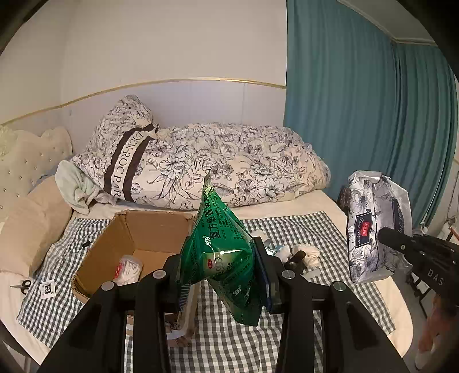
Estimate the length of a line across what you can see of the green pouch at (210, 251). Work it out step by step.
True size ≈ 4.2 cm
Edge pixels: (180, 255), (254, 247)
Apparent size = sqrt((254 - 180)^2 + (255 - 247)^2) = 74 px
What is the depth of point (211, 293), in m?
0.386
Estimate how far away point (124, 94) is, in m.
1.073
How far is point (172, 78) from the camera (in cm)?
106.3
